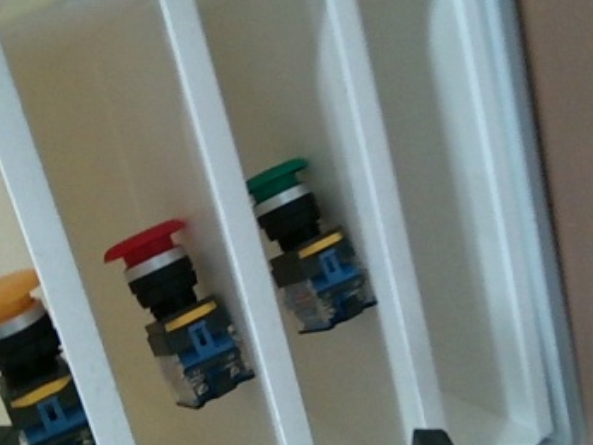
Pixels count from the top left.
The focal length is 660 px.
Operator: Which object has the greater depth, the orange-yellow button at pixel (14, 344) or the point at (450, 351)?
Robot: It's the point at (450, 351).
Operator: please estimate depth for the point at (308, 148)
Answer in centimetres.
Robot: Roughly 30 cm from the viewpoint.
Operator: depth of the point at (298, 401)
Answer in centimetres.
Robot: Roughly 25 cm from the viewpoint.
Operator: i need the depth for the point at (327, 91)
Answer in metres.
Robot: Estimated at 0.28 m.
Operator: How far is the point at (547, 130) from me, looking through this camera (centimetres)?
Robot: About 30 cm from the camera.
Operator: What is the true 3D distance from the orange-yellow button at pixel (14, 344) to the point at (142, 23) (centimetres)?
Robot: About 13 cm, straight-line.
